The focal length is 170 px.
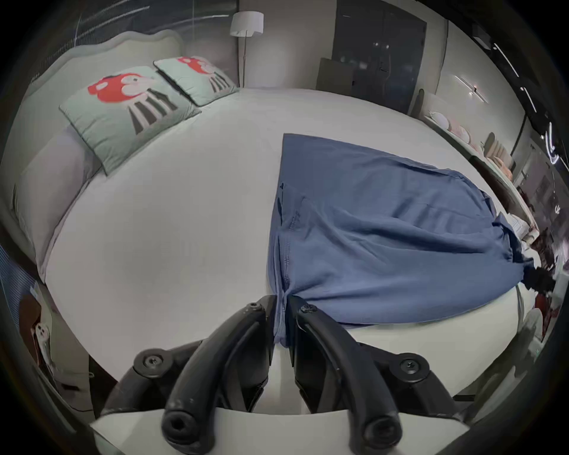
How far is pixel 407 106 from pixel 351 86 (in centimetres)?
160.5

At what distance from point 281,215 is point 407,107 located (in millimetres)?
3372

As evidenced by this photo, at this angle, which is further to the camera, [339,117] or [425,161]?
[339,117]

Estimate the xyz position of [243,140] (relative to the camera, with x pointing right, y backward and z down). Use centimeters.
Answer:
(-8.5, -31.0, -17.8)

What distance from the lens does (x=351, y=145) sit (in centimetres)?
30.8

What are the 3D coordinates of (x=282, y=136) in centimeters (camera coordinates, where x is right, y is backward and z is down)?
(-0.5, -32.4, -19.2)

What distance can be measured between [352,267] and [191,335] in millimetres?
169

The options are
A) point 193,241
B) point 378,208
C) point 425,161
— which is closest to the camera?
point 193,241

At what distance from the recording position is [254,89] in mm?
869

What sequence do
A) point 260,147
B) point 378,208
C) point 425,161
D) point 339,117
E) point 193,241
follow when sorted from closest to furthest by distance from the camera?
point 193,241 → point 378,208 → point 260,147 → point 425,161 → point 339,117

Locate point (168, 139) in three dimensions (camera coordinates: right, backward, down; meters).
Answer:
(-0.314, -0.342, -0.236)

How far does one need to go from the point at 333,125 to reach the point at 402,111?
9.765ft

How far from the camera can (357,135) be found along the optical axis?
14.33 inches

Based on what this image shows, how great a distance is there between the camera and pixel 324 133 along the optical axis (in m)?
0.348

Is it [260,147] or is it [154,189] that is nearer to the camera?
[154,189]

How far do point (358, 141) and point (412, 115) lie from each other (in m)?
3.080

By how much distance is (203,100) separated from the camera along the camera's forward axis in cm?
57.3

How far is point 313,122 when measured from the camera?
400mm

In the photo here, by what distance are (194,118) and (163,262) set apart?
53.7cm

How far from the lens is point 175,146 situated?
1.013 feet

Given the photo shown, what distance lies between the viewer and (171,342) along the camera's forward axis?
0.110 metres

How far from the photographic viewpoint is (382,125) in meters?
0.484

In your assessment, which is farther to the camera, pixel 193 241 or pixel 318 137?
pixel 318 137
